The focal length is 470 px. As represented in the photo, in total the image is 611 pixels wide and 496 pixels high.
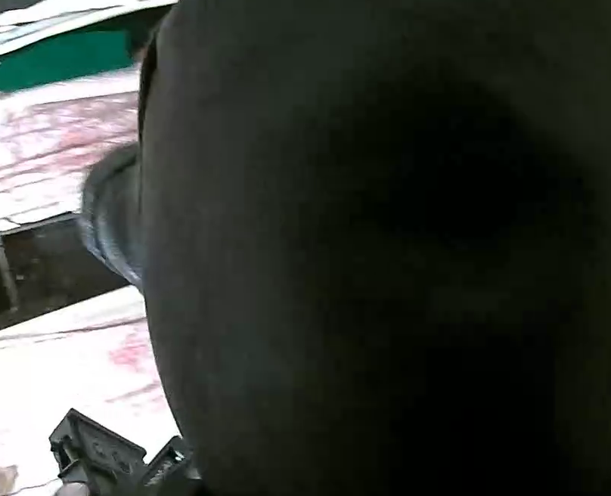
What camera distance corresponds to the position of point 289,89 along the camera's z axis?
0.064m

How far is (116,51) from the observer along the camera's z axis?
1267mm

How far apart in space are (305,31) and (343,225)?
29 millimetres

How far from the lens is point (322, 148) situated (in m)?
0.064

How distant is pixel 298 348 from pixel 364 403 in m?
0.013

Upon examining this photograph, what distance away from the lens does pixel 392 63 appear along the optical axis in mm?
59

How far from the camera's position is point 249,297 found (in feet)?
0.244

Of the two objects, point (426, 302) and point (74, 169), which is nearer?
point (426, 302)

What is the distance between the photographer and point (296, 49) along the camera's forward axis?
0.207 feet

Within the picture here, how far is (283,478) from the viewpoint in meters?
0.077

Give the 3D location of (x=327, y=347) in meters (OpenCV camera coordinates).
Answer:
(0.003, 0.015, 0.070)

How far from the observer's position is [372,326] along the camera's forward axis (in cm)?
6.8

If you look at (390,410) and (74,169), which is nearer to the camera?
(390,410)

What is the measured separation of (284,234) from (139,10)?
4.816ft

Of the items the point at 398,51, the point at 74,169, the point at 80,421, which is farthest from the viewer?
the point at 74,169

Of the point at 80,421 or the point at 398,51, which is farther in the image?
the point at 80,421

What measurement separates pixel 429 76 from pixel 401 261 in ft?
0.087

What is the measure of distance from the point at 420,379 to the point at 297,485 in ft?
0.104

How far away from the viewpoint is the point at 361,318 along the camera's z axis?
68mm

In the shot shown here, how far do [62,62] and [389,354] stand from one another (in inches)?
60.23

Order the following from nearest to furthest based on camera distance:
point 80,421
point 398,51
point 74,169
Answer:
point 398,51, point 80,421, point 74,169

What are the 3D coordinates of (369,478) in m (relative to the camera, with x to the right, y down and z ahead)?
(0.009, 0.039, 0.071)

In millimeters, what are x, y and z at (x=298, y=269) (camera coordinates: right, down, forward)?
(-1, 3, 70)
